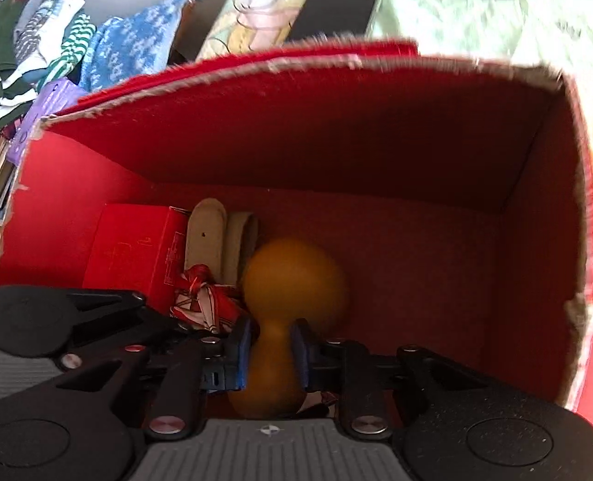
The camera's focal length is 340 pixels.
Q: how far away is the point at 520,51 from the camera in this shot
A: about 20.6 centimeters
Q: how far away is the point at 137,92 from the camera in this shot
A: about 14.3 centimeters
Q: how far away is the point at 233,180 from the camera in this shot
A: about 24.6 centimeters
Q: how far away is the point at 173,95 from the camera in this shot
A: about 14.0 centimeters
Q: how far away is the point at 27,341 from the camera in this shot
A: about 9.3 centimeters
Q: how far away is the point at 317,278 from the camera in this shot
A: about 15.8 centimeters
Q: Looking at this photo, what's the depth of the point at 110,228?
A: about 24.3 centimeters
